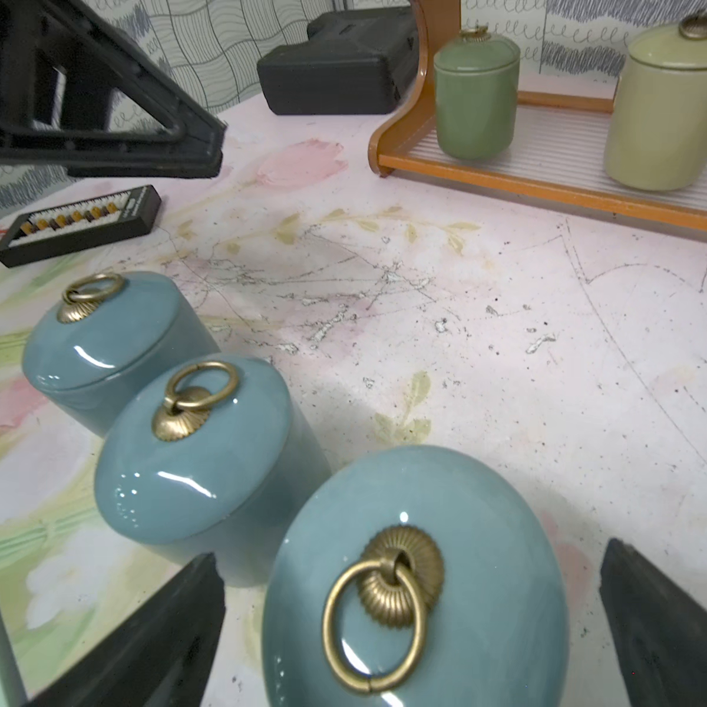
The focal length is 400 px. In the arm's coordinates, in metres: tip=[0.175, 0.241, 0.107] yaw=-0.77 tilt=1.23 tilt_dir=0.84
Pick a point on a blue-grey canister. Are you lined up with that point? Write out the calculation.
Blue-grey canister: at (416, 607)
Spot straight below the gripper: (411, 571)
Gap right in the picture ≈ 0.001 m
Gap up in the picture ≈ -0.007 m
Picture right, in the arm's axes = (cos(yaw), sin(yaw)) = (cos(-0.77), sin(-0.77)) = (0.718, -0.696)
Picture up, in the arm's axes = (-sin(yaw), cos(yaw)) = (0.696, 0.718)
Move = gap right * picture right + gap up * picture up = 0.001 * (0.718, -0.696) + (-0.007) * (0.696, 0.718) = (-0.004, -0.006) m
Target = tip + move = (0.175, 0.241) + (-0.004, -0.006) = (0.171, 0.235) m
Length of the move = sqrt((-0.004)^2 + (-0.006)^2) = 0.007 m
Lined up (within 0.02 m)? 0.007 < 0.02, so yes
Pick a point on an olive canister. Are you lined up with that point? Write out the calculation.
Olive canister: at (687, 62)
Spot straight below the gripper: (411, 571)
Gap right in the picture ≈ 0.182 m
Gap up in the picture ≈ 0.278 m
Picture right, in the arm's axes = (cos(yaw), sin(yaw)) = (cos(-0.77), sin(-0.77)) = (0.718, -0.696)
Picture up, in the arm's axes = (-sin(yaw), cos(yaw)) = (0.696, 0.718)
Move = gap right * picture right + gap up * picture up = 0.182 * (0.718, -0.696) + 0.278 * (0.696, 0.718) = (0.324, 0.073) m
Target = tip + move = (0.175, 0.241) + (0.324, 0.073) = (0.499, 0.314) m
Length of the move = sqrt(0.324^2 + 0.073^2) = 0.332 m
Lined up (within 0.02 m)? 0.332 >= 0.02, so no
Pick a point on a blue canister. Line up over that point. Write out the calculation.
Blue canister: at (122, 327)
Spot straight below the gripper: (411, 571)
Gap right in the picture ≈ -0.140 m
Gap up in the picture ≈ 0.104 m
Picture right, in the arm's axes = (cos(yaw), sin(yaw)) = (cos(-0.77), sin(-0.77)) = (0.718, -0.696)
Picture up, in the arm's axes = (-sin(yaw), cos(yaw)) = (0.696, 0.718)
Move = gap right * picture right + gap up * picture up = -0.140 * (0.718, -0.696) + 0.104 * (0.696, 0.718) = (-0.028, 0.172) m
Target = tip + move = (0.175, 0.241) + (-0.028, 0.172) = (0.147, 0.413) m
Length of the move = sqrt((-0.028)^2 + 0.172^2) = 0.174 m
Lined up before moving (within 0.02 m)? 0.174 >= 0.02, so no
